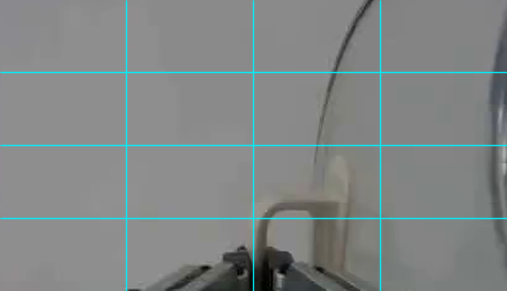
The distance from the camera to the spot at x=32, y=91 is 53.0 centimetres.
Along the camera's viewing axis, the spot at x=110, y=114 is 52.9 centimetres out.
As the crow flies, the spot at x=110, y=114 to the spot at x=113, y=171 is 7.5 centimetres.
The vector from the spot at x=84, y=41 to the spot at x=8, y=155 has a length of 18.8 centimetres.
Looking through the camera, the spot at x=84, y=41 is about 52.4 centimetres away.
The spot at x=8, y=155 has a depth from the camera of 53.5 centimetres.
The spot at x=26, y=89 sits 53.0 centimetres from the camera.
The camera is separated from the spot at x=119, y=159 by 53.1 centimetres.
